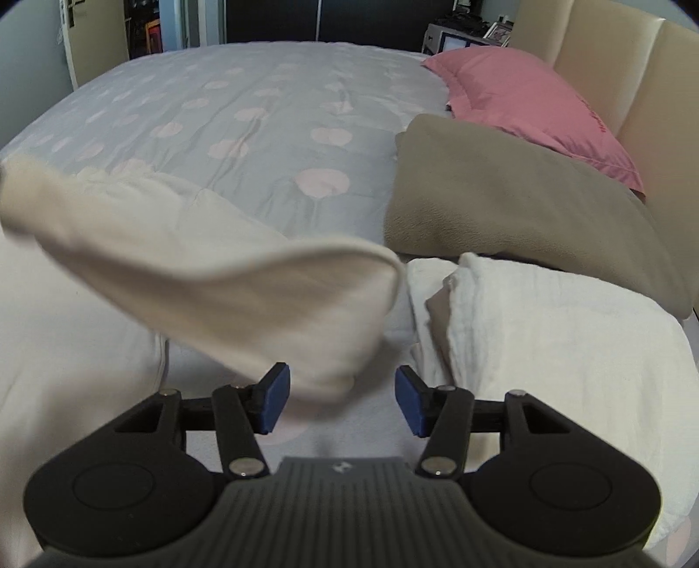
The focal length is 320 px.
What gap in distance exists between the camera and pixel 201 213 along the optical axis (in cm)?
35.9

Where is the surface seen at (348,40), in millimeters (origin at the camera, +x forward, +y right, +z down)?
(1773, 27, -1766)

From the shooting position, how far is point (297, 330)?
0.575 ft

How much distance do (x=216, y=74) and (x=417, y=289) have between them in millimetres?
926

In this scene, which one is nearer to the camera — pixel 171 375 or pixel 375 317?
pixel 375 317

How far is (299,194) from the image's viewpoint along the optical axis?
39.7 centimetres

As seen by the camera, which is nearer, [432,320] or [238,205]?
[432,320]

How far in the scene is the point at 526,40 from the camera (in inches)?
35.32

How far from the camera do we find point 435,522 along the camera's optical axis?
42mm

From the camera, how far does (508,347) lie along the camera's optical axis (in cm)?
15.6

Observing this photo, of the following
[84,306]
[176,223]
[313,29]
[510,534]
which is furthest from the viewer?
[313,29]

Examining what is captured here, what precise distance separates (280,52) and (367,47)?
0.420 m

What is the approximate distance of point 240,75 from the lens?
742mm

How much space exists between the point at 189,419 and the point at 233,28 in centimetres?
269.6

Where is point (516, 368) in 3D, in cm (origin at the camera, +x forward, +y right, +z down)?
(14.7, 8.7, 3.7)

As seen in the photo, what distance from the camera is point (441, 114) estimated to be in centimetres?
65.1

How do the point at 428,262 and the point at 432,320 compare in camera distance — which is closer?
the point at 432,320

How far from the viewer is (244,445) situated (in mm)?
64

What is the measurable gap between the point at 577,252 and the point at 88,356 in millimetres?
509

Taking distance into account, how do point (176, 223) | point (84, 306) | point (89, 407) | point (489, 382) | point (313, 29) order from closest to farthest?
1. point (489, 382)
2. point (89, 407)
3. point (84, 306)
4. point (176, 223)
5. point (313, 29)

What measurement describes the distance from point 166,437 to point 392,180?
0.434 meters

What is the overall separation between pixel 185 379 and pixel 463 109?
76.2cm

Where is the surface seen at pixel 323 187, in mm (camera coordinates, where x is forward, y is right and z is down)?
(410, -28, -140)
